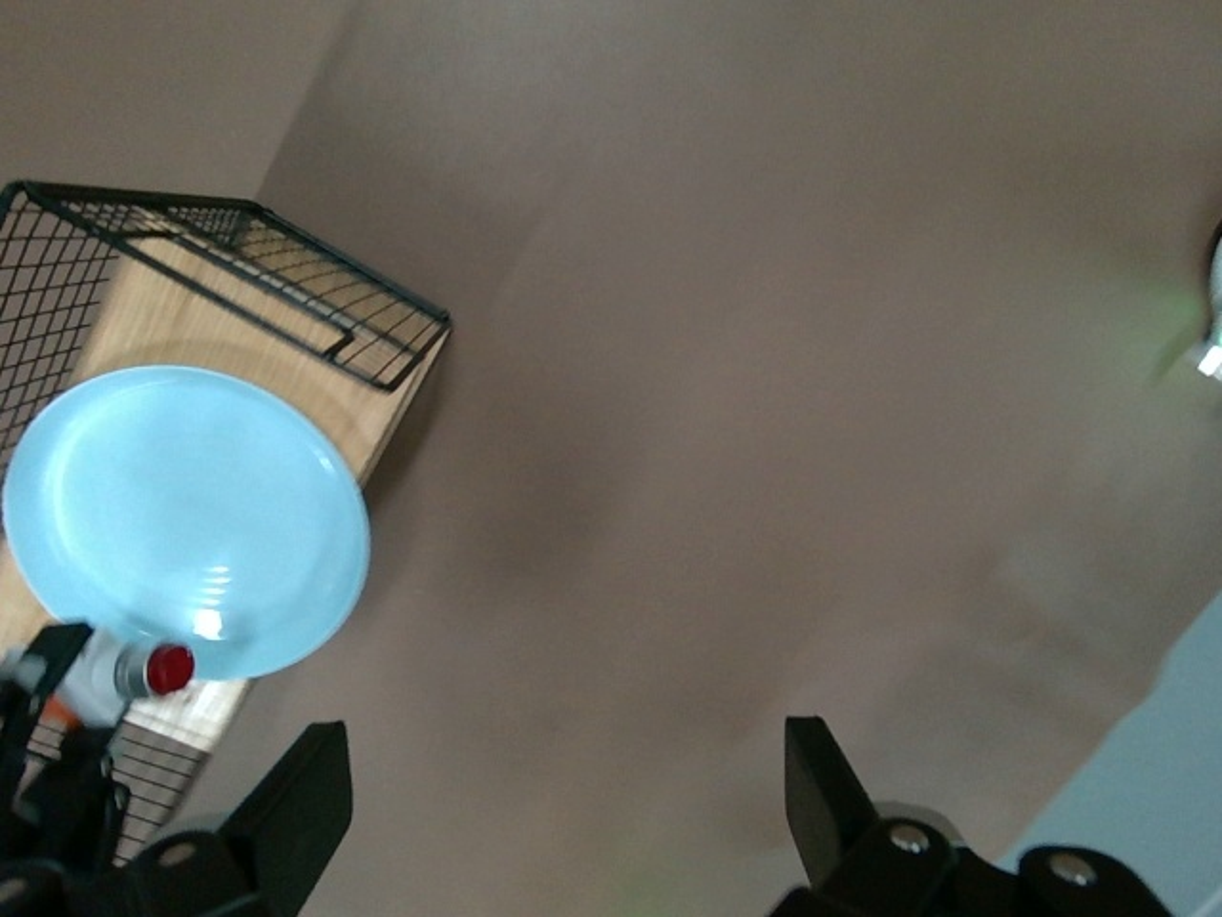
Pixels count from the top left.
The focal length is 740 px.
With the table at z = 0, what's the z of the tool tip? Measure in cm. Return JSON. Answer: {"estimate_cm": 42.7}
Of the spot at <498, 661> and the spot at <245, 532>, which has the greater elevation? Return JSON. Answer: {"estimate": "spot at <245, 532>"}
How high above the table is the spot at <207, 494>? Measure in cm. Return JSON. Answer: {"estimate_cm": 16.5}
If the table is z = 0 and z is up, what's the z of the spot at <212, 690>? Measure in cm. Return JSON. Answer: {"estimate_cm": 16.3}
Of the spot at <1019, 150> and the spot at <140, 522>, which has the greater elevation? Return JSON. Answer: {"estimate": "spot at <140, 522>"}
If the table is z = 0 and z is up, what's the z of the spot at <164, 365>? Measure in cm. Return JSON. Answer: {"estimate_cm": 17.2}
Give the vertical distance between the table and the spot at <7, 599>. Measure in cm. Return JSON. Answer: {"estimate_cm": 15.4}
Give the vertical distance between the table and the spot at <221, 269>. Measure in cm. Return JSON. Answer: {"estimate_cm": 17.2}
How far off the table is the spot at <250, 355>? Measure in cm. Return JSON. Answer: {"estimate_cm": 16.5}
